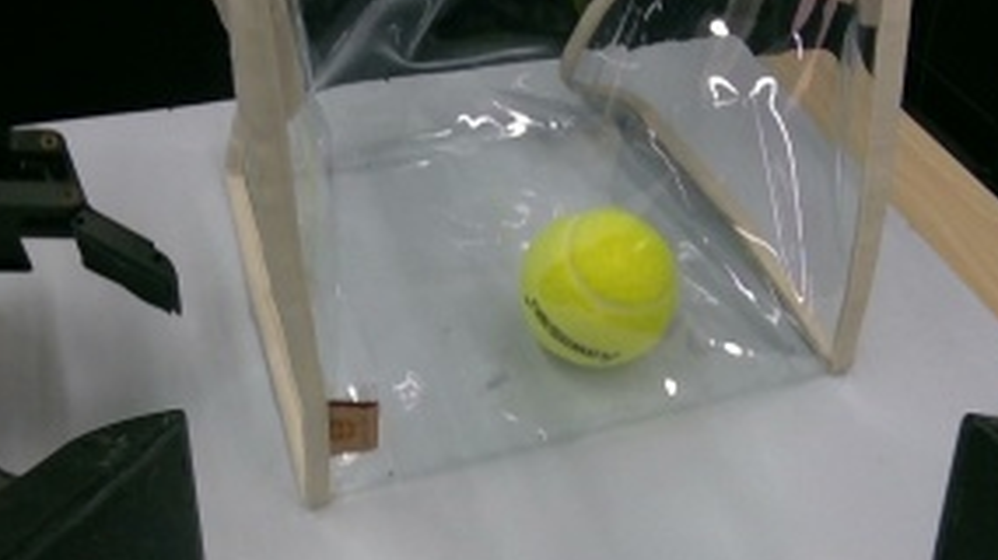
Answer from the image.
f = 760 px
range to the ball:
30.0 cm.
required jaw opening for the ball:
6.2 cm.
